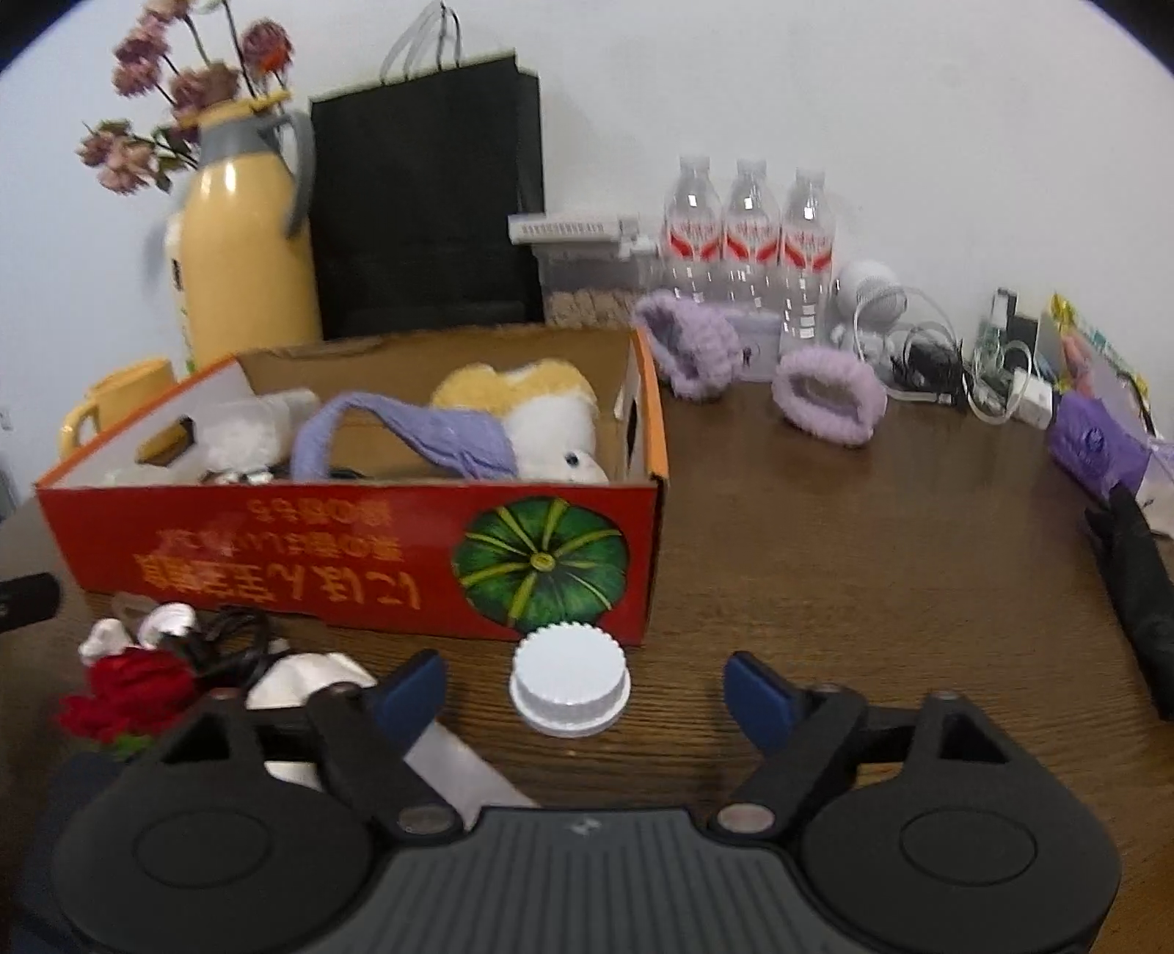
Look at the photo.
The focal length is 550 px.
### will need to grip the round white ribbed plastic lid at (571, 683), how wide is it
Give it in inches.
Around 1.6 inches, I'd say.

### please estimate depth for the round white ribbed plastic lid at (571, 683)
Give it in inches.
The depth is 6.6 inches.

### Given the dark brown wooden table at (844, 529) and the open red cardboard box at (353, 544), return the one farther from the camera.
Looks like the dark brown wooden table.

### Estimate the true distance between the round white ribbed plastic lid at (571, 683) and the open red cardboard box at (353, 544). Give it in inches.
Around 3.5 inches, point to point.

